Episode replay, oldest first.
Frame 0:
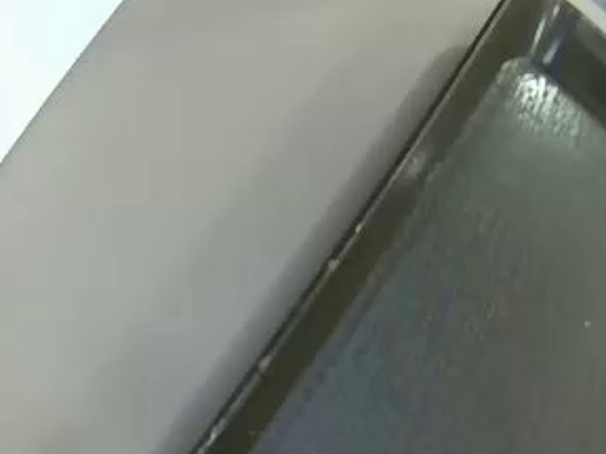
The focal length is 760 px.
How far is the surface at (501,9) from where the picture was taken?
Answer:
11.5 inches
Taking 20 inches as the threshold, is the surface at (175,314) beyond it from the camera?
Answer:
No
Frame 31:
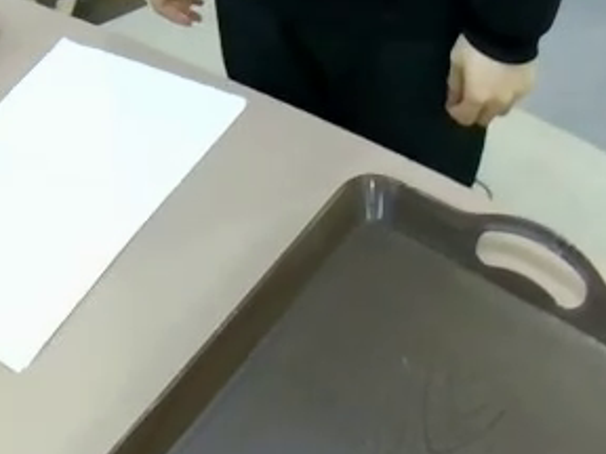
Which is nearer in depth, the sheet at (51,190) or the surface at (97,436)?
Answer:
The surface at (97,436)
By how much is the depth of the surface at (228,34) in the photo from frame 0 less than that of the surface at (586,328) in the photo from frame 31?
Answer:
8.1 inches
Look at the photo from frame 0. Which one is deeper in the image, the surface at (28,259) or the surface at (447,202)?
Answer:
The surface at (447,202)
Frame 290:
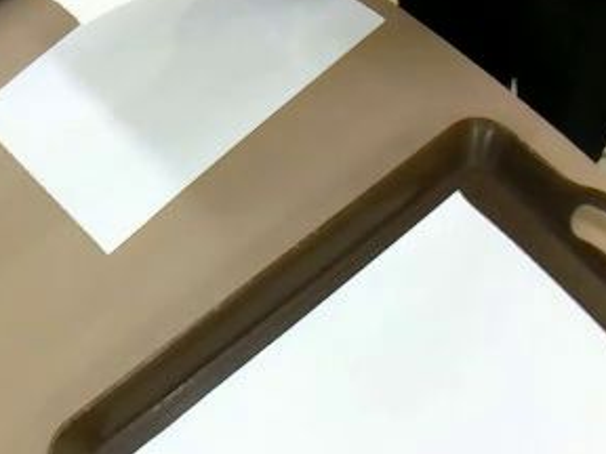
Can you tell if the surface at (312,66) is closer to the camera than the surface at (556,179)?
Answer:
No
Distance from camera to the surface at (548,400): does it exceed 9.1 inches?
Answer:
Yes
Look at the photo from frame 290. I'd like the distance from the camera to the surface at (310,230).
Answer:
21.1 inches
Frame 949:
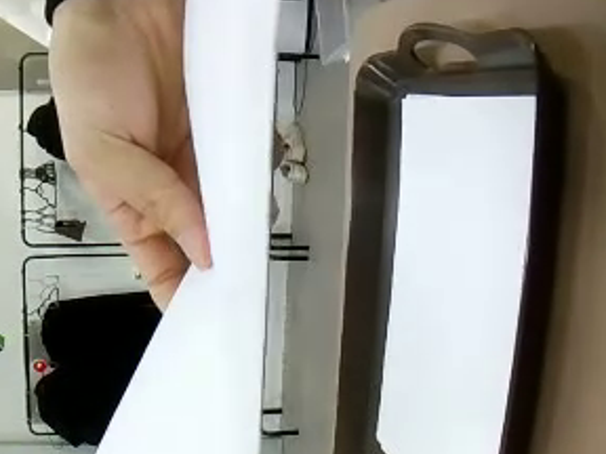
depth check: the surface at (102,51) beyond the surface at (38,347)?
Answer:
No
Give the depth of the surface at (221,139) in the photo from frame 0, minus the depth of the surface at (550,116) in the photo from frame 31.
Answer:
-64.6 inches
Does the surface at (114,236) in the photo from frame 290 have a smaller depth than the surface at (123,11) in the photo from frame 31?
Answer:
Yes
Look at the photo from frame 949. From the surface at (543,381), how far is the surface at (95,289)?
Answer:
161.1 inches
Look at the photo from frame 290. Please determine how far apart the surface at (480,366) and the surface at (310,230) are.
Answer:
6.0 inches
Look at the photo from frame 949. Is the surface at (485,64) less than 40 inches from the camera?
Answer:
Yes
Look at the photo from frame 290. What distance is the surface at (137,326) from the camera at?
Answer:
20.2 inches
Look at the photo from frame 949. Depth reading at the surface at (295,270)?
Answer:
172.6 inches
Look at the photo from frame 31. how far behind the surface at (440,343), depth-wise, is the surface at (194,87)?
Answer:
6.5 inches
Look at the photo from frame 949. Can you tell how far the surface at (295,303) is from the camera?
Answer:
172.3 inches
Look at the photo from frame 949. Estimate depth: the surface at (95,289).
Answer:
168.5 inches
